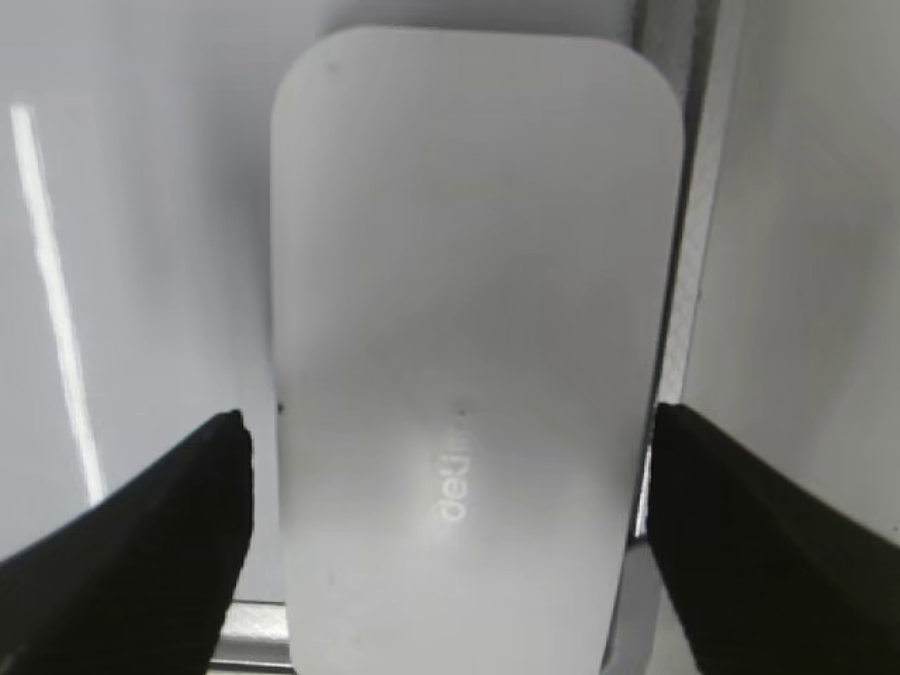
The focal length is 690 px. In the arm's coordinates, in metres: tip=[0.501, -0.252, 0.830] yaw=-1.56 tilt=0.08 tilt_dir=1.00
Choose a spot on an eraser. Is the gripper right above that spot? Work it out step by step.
Eraser: pixel (471, 324)
Going straight down, the gripper lands at: (446, 456)
Offset right in the image ≈ 0.004 m
Offset up in the image ≈ 0.025 m
Image right, in the arm's axes = (cos(yaw), sin(yaw)) = (cos(-1.56), sin(-1.56)) = (0.011, -1.000)
Image up, in the arm's axes = (-sin(yaw), cos(yaw)) = (1.000, 0.011)
Move = offset right × image right + offset up × image up = 0.004 × (0.011, -1.000) + 0.025 × (1.000, 0.011) = (0.025, -0.004) m
Goal = tip + move = (0.501, -0.252) + (0.025, -0.004) = (0.526, -0.256) m
Distance to move = √(0.025² + (-0.004)²) = 0.025 m
Lined up (within 0.02 m)? 0.025 ≥ 0.02, so no
